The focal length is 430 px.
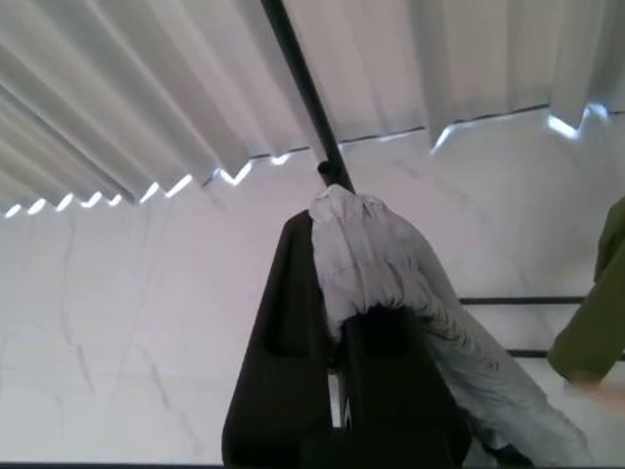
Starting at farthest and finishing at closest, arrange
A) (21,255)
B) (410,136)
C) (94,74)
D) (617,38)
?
(21,255), (410,136), (94,74), (617,38)

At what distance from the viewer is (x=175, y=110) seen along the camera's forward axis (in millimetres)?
1460

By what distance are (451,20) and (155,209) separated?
1306 mm

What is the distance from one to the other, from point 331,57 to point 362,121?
30.2 cm

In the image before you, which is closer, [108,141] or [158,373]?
[158,373]

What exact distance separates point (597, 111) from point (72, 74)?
66.96 inches

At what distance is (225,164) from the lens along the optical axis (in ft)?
5.536

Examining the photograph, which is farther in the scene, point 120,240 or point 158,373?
point 120,240

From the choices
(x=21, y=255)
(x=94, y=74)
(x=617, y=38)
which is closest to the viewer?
(x=617, y=38)

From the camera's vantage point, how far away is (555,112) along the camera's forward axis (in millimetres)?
1385

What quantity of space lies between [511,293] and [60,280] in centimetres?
174.4

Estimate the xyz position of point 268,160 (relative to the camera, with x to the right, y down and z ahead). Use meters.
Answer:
(-0.178, -0.296, 1.702)

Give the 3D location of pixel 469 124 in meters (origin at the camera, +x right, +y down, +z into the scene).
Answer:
(0.540, -0.381, 1.502)

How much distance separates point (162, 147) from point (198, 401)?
3.208ft

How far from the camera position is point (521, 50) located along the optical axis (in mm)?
1274

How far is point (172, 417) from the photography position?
1299 millimetres

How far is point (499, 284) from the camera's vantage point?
1214mm

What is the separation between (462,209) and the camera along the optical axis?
136.4 centimetres

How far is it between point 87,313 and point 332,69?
1313 mm

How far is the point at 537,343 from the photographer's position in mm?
1108

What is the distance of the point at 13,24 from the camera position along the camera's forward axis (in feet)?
3.964

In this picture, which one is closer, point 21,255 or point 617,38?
point 617,38

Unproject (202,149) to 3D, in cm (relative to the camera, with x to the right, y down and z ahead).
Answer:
(-44.8, -34.6, 169.1)
